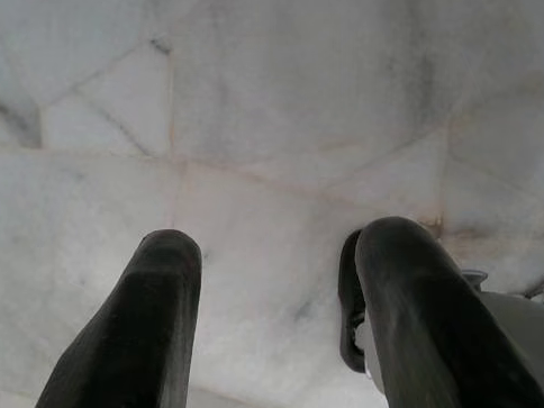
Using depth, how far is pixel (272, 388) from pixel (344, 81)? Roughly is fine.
I'd say 0.44 m.

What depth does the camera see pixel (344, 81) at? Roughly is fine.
It's roughly 0.63 m from the lens.

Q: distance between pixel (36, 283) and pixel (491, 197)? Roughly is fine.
They're about 0.66 m apart.

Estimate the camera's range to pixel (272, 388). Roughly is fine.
It's roughly 0.64 m from the lens.

